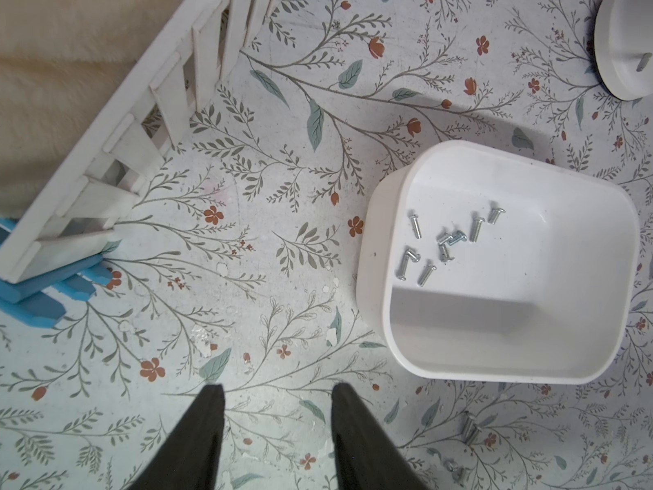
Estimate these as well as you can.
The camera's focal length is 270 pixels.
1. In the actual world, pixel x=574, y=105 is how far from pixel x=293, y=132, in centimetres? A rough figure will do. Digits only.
31
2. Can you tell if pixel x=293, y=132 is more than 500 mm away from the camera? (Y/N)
N
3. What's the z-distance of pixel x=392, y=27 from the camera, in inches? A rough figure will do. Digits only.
10
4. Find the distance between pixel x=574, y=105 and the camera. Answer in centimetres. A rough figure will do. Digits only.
34
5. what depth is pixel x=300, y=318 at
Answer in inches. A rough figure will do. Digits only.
10
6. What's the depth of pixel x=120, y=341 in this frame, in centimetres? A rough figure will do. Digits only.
19
